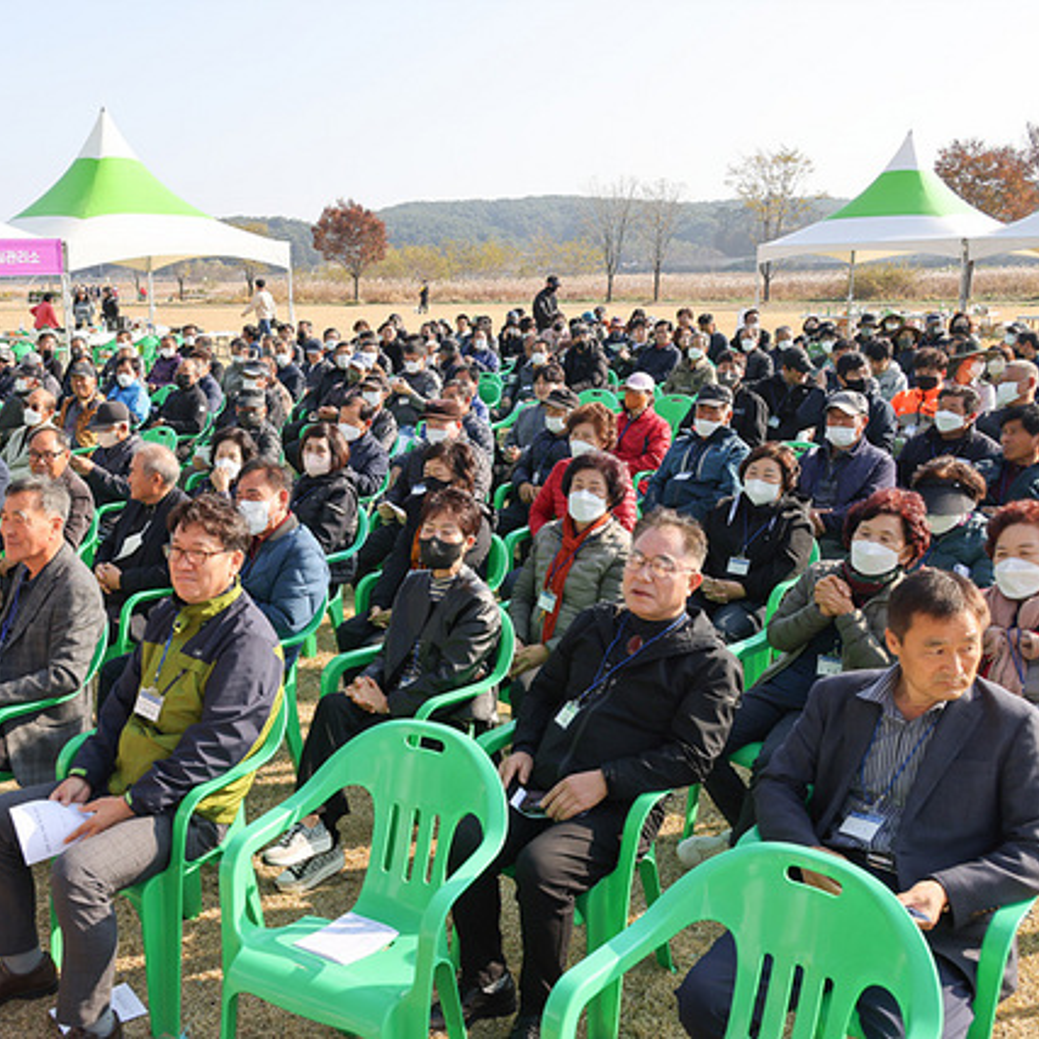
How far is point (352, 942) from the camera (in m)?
2.625
